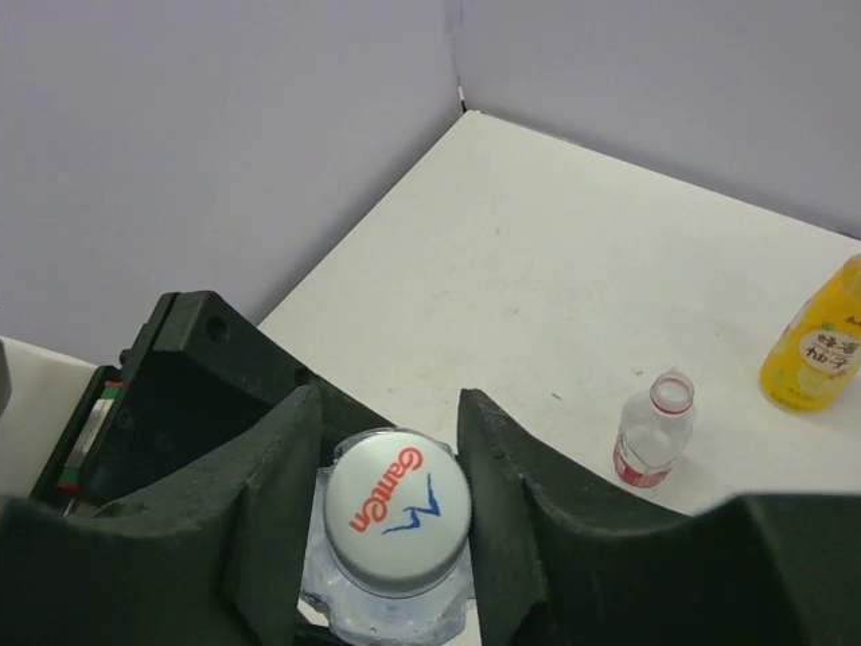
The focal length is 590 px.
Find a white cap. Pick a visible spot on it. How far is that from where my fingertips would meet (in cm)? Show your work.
Where the fingertips would meet: pixel (386, 393), depth ≈ 14.9 cm
White cap: pixel (396, 498), depth ≈ 12.1 cm
Ahead = object depth - fingertip depth = 12.1 - 14.9 = -2.8 cm
Right of the fingertips ≈ 0.3 cm
Down from the fingertips ≈ 1.8 cm
Straight-line distance = √(ahead² + right² + down²) = √((-2.8)² + 0.3² + 1.8²) = 3.3 cm
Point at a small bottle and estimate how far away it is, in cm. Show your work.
Location: (657, 416)
Edges: (621, 421), (689, 435)
Span in the image = √((689 - 621)² + (435 - 421)²) = 69 px
Physical span ≈ 5.6 cm
Depth = focal length × physical span / span in the image = 590 × 5.6 / 69 = 47.9 cm
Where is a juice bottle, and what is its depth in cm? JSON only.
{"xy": [836, 330], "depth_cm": 47.5}
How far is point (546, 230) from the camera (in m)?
0.780
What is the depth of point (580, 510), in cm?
7.1
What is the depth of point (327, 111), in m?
0.758
